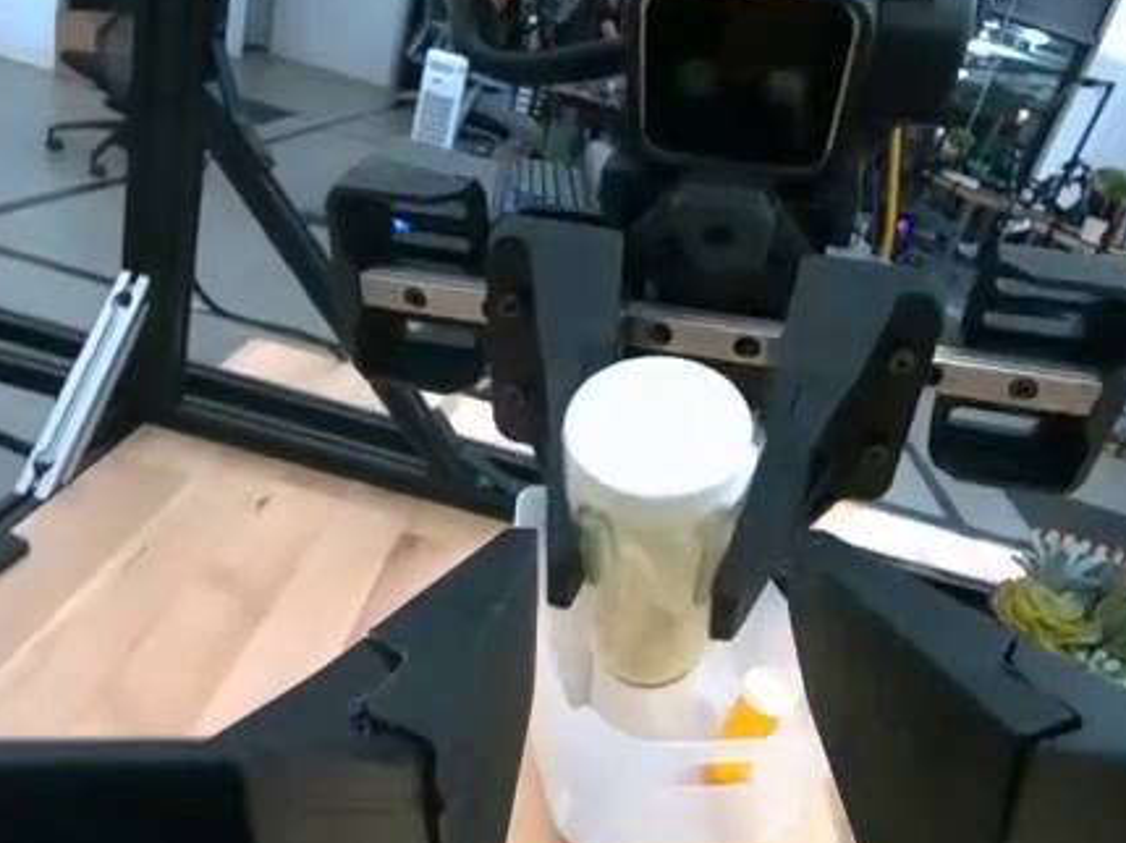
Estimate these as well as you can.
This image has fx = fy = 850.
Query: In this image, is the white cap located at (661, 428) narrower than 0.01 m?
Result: No
